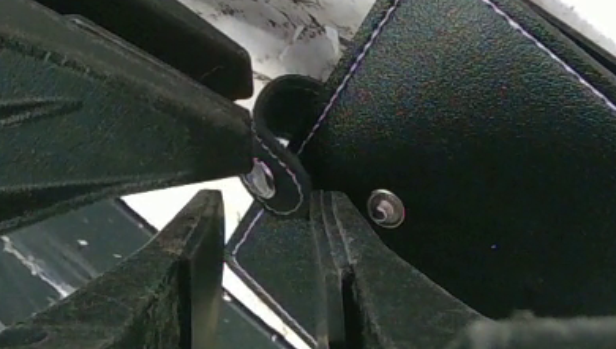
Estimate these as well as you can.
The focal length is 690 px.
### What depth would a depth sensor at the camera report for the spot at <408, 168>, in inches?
5.4 inches

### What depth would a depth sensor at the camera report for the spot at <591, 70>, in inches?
4.4 inches

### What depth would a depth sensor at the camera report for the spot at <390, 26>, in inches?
5.0 inches

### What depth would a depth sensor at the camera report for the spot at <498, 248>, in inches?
5.3 inches

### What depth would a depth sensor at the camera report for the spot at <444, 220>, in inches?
5.4 inches

